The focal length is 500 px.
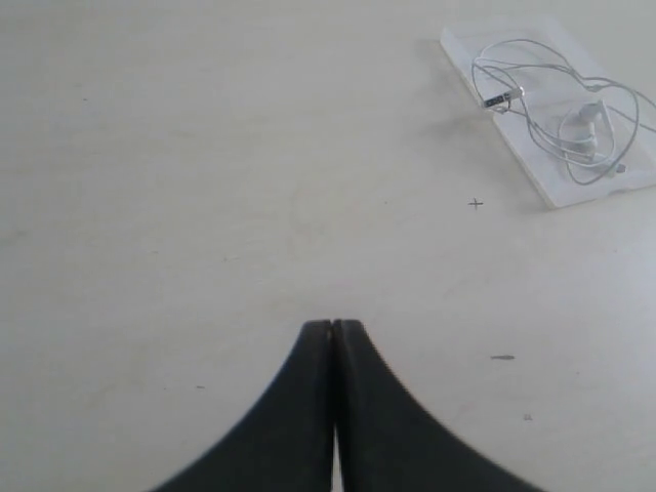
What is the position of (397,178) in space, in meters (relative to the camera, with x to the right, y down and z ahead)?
(0.049, -0.031, 0.346)

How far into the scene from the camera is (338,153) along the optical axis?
35.3 centimetres

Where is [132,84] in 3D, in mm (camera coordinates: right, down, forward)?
(-140, -100, 367)

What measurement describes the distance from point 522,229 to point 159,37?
12.08 inches

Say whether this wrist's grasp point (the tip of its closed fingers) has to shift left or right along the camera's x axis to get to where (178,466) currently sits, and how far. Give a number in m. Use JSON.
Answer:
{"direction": "left", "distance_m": 0.069}

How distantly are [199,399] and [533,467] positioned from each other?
0.169 meters

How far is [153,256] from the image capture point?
0.292 metres

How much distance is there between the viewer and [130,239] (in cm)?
29.6

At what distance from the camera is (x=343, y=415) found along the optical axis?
89 mm

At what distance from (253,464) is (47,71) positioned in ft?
1.254

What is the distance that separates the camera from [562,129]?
1.280 feet

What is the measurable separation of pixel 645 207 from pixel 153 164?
338 mm

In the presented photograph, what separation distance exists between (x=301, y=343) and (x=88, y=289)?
0.703ft

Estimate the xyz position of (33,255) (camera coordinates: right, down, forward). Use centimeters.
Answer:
(-16.3, 1.8, 28.4)

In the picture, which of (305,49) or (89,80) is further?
(305,49)

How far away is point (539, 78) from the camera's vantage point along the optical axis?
1.388 ft

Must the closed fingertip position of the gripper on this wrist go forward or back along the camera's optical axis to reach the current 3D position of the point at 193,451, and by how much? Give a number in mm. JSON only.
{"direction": "forward", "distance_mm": 118}

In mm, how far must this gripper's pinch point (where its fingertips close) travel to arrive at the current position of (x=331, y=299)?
170

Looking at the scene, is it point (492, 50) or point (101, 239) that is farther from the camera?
point (492, 50)

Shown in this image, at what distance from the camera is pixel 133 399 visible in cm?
24.8

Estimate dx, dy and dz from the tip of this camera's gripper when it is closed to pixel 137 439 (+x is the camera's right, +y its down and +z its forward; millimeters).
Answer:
(-90, 69, 119)

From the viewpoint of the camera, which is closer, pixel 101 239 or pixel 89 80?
pixel 101 239

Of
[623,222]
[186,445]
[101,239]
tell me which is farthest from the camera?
[623,222]

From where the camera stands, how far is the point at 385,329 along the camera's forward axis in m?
0.283

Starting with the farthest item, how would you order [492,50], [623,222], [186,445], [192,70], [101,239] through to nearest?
[492,50], [192,70], [623,222], [101,239], [186,445]

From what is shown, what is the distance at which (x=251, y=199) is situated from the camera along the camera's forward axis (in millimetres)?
322
